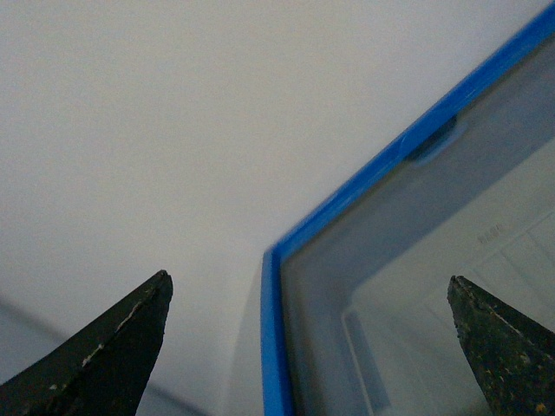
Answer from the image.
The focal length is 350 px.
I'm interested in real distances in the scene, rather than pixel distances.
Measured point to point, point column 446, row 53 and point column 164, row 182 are 38.2 cm apart.
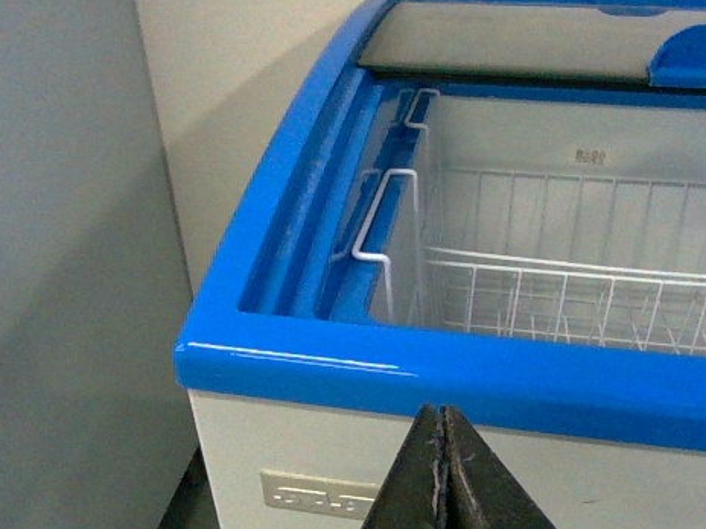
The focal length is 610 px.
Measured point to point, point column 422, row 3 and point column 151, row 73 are 38.5 cm apart.
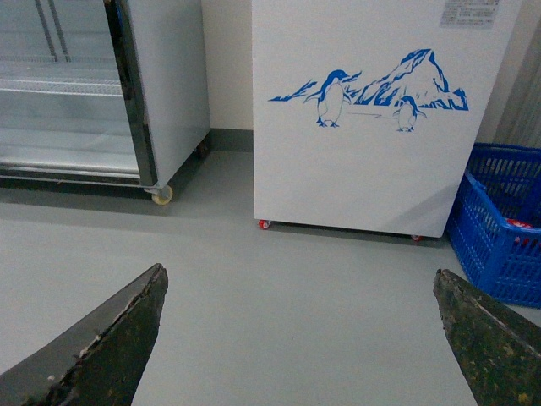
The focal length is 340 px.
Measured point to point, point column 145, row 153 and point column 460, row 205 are 80.1 cm apart.
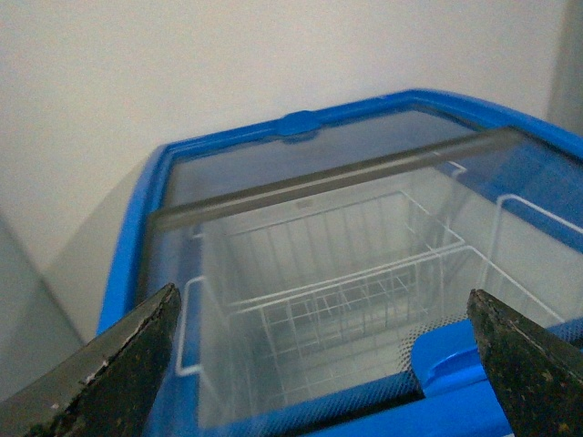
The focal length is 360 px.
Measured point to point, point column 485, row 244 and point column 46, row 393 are 59.4 cm apart.
